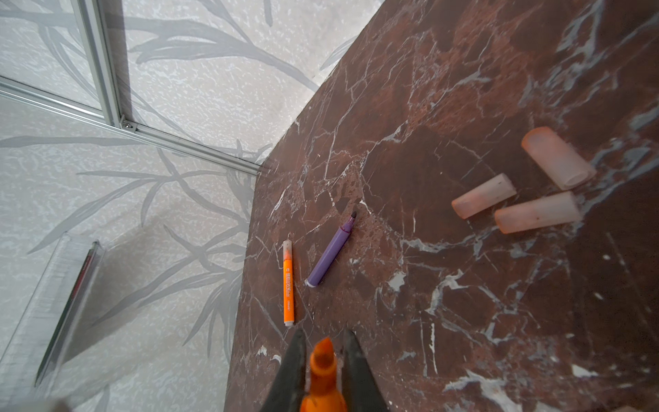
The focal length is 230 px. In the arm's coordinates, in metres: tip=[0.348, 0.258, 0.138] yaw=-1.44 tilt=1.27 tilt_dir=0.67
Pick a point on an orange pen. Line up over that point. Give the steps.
Orange pen: pixel (323, 378)
Where the gripper would land: (480, 338)
Gap right in the image: about 0.024 m (measured in the arm's xy plane; from this camera angle, the point appears left of the landing spot)
Gap up in the image: about -0.009 m
Image right, in the arm's axes = (cos(yaw), sin(yaw)) = (cos(-1.44), sin(-1.44)) = (0.130, -0.991)
Image up, in the arm's axes = (-sin(yaw), cos(yaw)) = (0.991, 0.130)
Move = gap right * image right + gap up * image up = 0.024 * (0.130, -0.991) + (-0.009) * (0.991, 0.130) = (-0.006, -0.025) m
Target = tip + move = (0.348, 0.258) + (-0.006, -0.025) = (0.342, 0.233) m
Length of the move = sqrt((-0.006)^2 + (-0.025)^2) = 0.026 m
Lined up before the move (within 0.02 m)? 0.026 >= 0.02, so no
